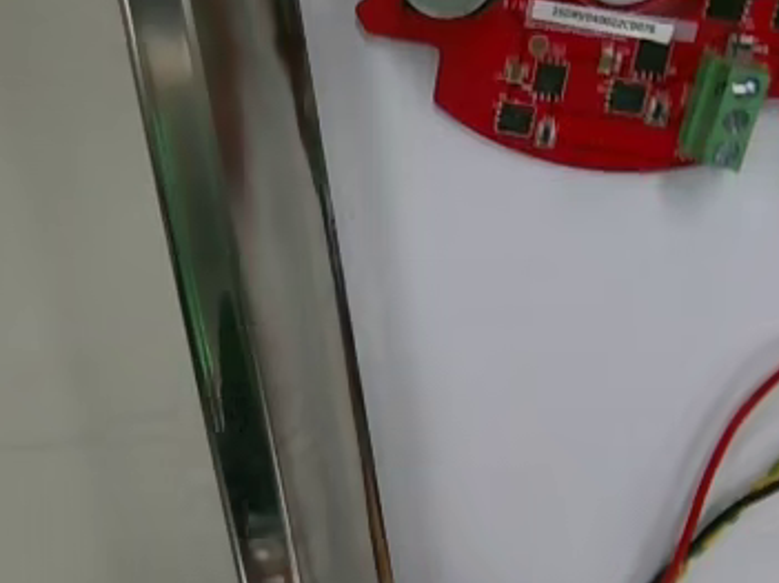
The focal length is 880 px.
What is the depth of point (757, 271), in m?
0.16
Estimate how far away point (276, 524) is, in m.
0.16
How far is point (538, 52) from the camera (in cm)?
15.0
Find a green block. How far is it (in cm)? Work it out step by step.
Location: (722, 111)
Opposite edges: (708, 166), (739, 61)
Apparent span = sqrt((739 - 708)^2 + (166 - 61)^2) = 109 px
Physical span: about 1.7 cm
Depth = focal length * physical span / apparent span = 880 * 1.7 / 109 = 13.7 cm
